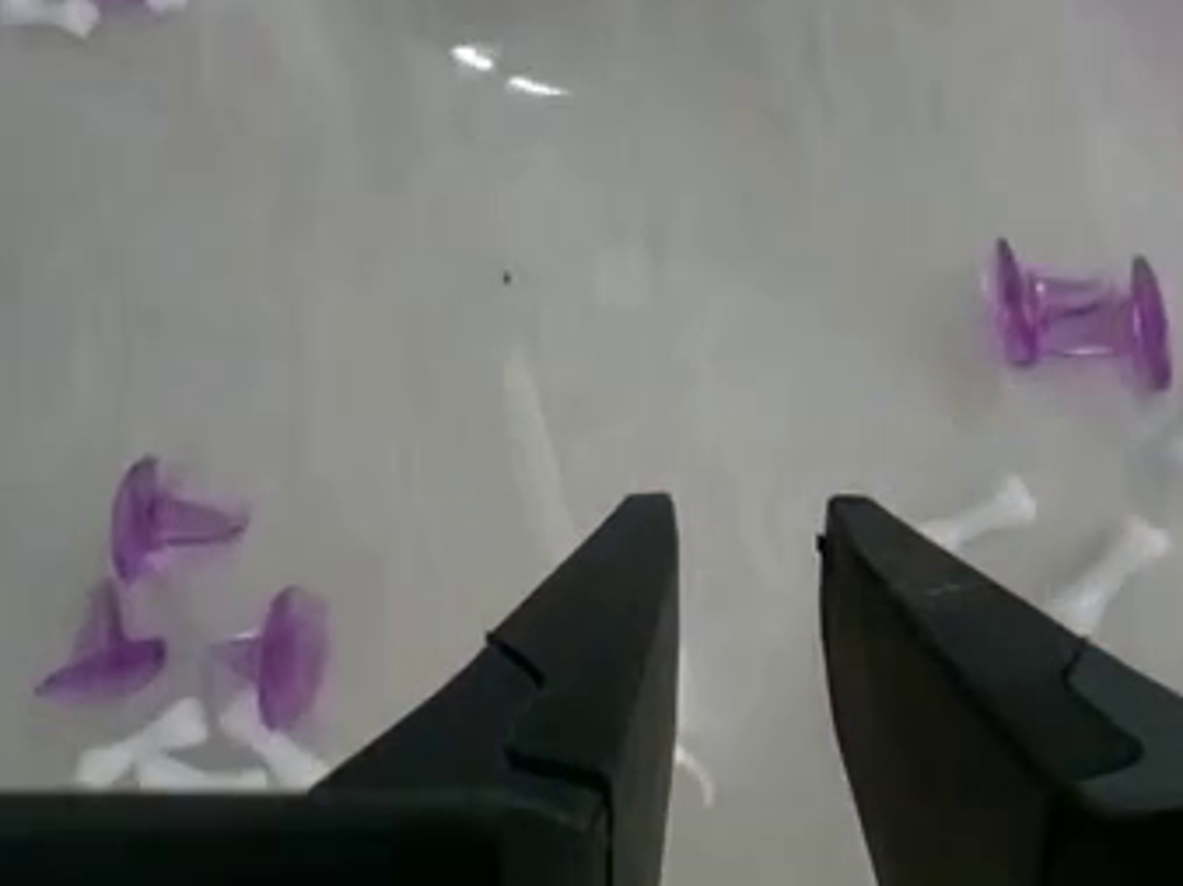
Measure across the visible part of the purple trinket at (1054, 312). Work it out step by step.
Real span ≈ 3.0 cm
Edge pixels: (992, 304), (1166, 327)
Span in the image = sqrt((1166 - 992)^2 + (327 - 304)^2) = 176 px
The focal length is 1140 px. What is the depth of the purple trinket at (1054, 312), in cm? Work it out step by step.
Depth = focal length * real span / span in the image = 1140 * 3.0 / 176 = 19.4 cm
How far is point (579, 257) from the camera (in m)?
0.224
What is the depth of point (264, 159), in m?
0.243
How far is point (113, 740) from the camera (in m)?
0.208
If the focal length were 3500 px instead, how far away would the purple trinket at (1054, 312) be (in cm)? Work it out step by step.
Depth = focal length * real span / span in the image = 3500 * 3.0 / 176 = 59.7 cm
